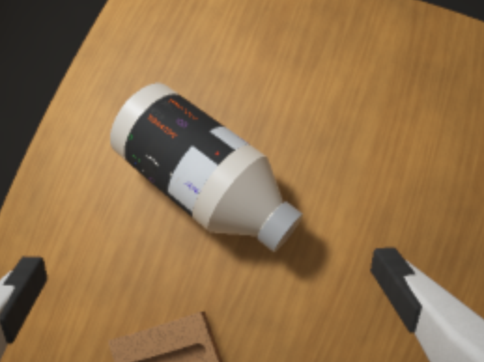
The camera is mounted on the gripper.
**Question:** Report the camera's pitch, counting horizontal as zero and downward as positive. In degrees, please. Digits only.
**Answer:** 73

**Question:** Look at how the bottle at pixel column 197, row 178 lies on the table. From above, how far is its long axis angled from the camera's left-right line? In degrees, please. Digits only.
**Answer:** 39

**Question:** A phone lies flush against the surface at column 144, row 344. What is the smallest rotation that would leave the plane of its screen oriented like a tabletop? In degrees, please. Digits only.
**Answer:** 0

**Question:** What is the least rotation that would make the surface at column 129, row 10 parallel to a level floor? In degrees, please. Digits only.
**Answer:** 0

